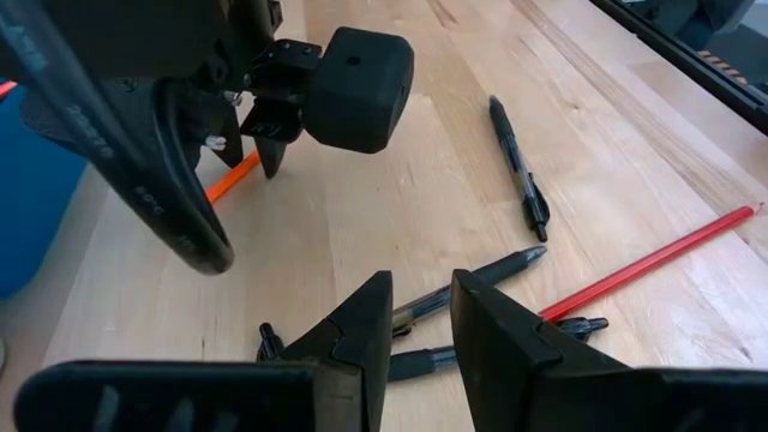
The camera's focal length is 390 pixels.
lateral/vertical alignment correction for the blue bin located at x=41, y=169
Measure in centimeters. Just the number. Positive means left and down. -> (+20.8, -0.7)
What's the z-distance of the blue bin located at x=41, y=169 from the camera? Measure in centimeters. Just the number. -> 21.9
Quick one: is the red pencil located at x=636, y=270 leftward of the tool tip? True or false? -> False.
What's the distance from the claw tips to the black pen located at x=534, y=203? Measure in centimeters. Just the number. -> 14.8
Distance from the jaw tips to the red pencil located at x=636, y=270 along the approach axis? Measure in centimeters. Just the number. -> 9.0
